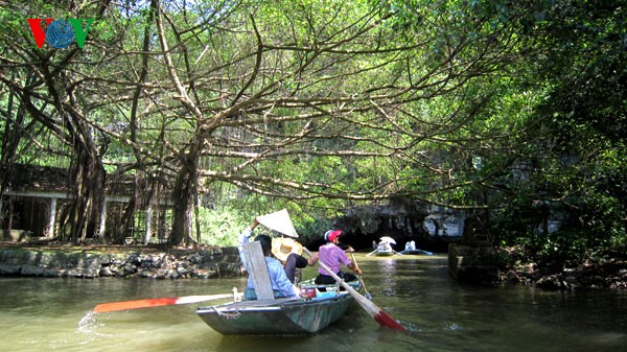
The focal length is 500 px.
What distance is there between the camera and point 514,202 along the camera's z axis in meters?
11.9

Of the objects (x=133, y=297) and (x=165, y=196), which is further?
(x=165, y=196)

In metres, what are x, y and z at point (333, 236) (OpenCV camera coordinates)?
(0.34, 1.02, 8.41)

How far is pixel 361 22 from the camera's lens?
32.5 feet

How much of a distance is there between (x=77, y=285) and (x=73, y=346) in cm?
536

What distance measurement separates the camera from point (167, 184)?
14.7m

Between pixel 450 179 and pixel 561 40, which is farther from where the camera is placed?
pixel 450 179

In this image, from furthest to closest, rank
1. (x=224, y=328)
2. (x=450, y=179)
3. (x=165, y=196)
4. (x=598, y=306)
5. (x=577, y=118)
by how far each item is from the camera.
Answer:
(x=165, y=196) > (x=450, y=179) > (x=598, y=306) > (x=577, y=118) > (x=224, y=328)

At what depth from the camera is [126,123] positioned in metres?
15.4

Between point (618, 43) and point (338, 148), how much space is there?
958cm

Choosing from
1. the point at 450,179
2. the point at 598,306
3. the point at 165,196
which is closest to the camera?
the point at 598,306

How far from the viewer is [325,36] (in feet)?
30.7

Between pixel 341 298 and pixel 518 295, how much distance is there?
17.6 ft

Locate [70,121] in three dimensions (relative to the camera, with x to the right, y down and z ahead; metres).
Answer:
(-6.55, -1.47, 13.45)

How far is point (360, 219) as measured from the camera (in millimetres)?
31828

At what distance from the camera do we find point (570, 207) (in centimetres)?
1242

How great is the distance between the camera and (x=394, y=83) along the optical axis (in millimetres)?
10055

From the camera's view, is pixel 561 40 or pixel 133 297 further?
pixel 133 297

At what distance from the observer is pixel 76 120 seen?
13312mm

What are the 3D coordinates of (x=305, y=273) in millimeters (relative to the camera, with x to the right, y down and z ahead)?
(-254, 3148, 16156)

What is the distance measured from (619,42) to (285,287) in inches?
186

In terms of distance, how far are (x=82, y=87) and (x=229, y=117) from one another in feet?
15.4

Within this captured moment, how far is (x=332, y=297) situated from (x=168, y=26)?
7839mm
